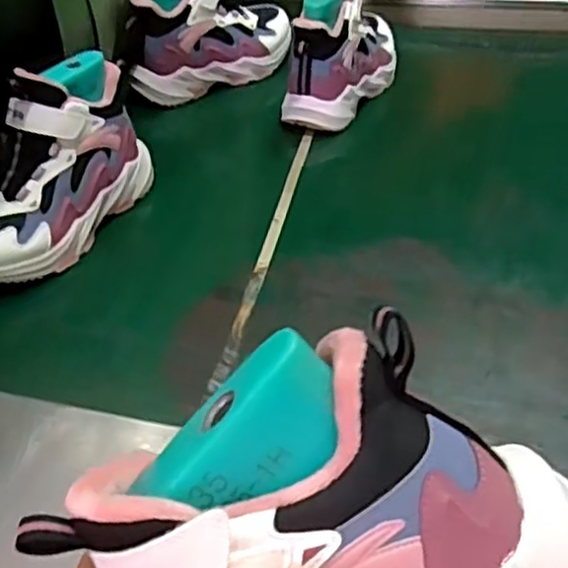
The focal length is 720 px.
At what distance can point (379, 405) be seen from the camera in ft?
0.763

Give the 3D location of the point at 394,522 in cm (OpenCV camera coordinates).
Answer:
(3.5, 7.6, 22.6)

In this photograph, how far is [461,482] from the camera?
0.235 meters

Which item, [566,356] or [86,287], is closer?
[566,356]

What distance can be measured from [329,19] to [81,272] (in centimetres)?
37.3

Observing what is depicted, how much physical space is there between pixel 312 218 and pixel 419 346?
0.742ft

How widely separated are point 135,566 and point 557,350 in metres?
0.441

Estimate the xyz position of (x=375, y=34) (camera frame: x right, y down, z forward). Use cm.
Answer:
(10.9, -30.0, 90.0)

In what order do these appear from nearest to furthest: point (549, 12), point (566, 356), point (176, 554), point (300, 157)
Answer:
point (176, 554), point (566, 356), point (300, 157), point (549, 12)

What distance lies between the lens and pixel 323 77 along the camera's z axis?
31.20 inches

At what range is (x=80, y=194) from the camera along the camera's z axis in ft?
2.166

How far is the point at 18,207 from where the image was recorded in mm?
628

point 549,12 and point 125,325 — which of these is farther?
point 549,12

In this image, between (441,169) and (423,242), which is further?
(441,169)

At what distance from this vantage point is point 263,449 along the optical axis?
229 mm

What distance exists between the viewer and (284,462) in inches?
9.10

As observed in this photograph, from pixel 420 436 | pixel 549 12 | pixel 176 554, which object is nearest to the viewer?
pixel 176 554

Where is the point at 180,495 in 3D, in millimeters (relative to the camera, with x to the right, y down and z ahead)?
(-33, 68, 224)

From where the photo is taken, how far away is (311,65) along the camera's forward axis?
0.779 m

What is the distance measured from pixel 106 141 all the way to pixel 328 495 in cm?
53.2

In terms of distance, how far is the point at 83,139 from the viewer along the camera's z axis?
656 mm

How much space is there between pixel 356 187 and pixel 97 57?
0.294 meters

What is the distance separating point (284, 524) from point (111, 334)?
0.521 m
